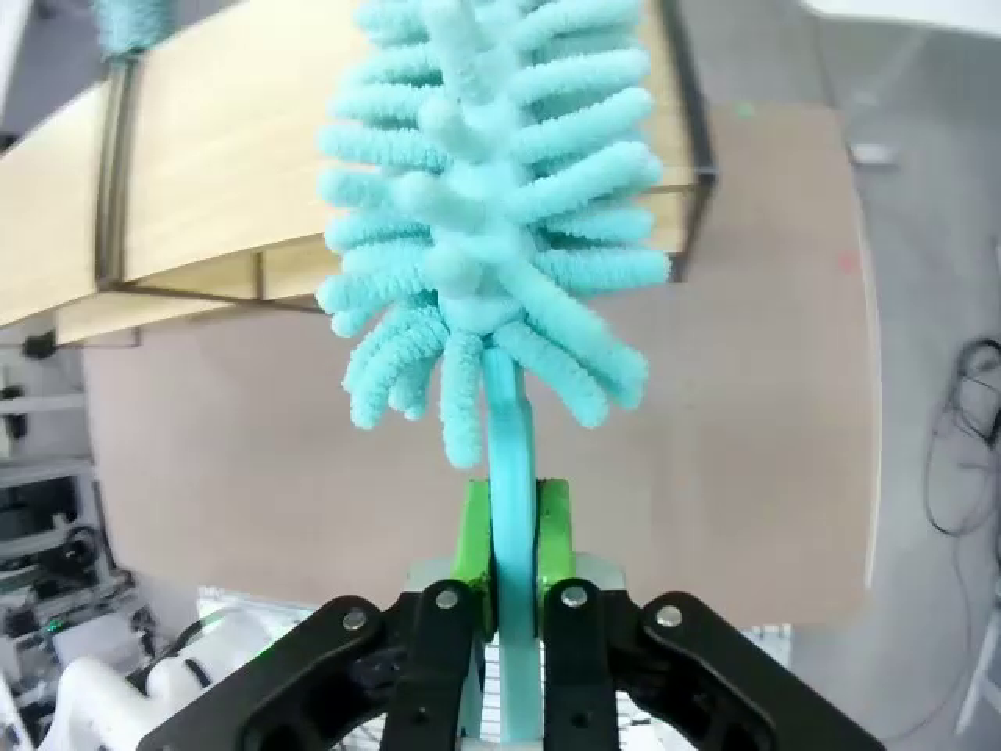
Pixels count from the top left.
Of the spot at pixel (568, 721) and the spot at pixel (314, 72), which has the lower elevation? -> spot at pixel (314, 72)
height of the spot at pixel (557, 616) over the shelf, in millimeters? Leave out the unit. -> 183
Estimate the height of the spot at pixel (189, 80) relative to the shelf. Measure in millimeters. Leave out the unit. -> 0
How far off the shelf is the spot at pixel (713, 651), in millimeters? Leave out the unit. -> 189
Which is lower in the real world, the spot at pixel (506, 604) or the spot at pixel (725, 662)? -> spot at pixel (506, 604)
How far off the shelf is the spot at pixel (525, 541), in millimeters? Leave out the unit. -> 165
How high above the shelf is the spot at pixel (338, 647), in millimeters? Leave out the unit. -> 200
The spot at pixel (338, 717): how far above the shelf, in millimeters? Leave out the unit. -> 202
